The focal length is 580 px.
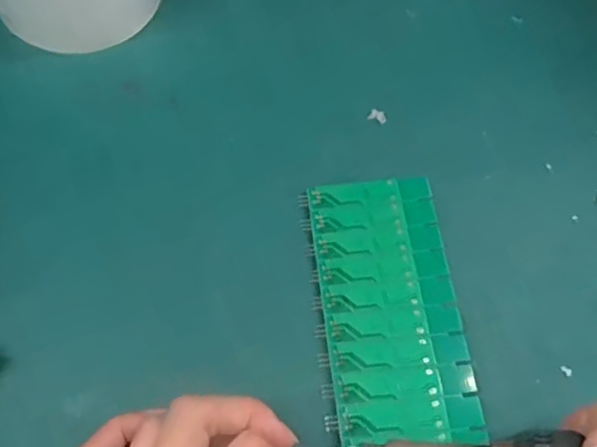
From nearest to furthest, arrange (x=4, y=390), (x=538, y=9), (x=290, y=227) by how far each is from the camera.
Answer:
(x=4, y=390)
(x=290, y=227)
(x=538, y=9)

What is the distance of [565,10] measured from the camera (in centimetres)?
39.9

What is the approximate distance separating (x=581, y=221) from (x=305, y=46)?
0.182 m

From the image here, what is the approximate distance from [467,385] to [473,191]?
11.0 centimetres

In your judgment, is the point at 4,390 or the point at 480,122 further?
the point at 480,122

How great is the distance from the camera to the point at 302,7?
363 millimetres

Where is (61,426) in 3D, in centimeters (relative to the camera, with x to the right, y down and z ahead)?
(-10.5, 8.9, 24.8)

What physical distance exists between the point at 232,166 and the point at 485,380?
0.532 feet

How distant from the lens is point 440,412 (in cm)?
26.6

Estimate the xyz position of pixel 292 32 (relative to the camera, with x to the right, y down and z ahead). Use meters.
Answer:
(-0.005, -0.117, 0.355)

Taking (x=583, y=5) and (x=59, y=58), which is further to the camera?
(x=583, y=5)

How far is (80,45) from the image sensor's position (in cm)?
32.5

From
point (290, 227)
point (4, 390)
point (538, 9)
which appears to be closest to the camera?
point (4, 390)

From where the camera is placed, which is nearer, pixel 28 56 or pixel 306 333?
pixel 306 333

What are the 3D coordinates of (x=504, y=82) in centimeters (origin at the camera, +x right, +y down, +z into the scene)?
(12.3, -8.6, 36.6)

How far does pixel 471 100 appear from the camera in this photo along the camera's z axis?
35.3 centimetres

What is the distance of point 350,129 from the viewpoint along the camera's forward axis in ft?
1.093

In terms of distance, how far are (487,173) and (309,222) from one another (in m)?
0.107

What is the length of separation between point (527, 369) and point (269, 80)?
0.669 ft

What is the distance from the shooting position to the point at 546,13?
39.7cm

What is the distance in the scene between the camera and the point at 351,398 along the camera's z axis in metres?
0.270

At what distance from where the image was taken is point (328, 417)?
10.59 inches

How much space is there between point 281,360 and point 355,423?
43mm
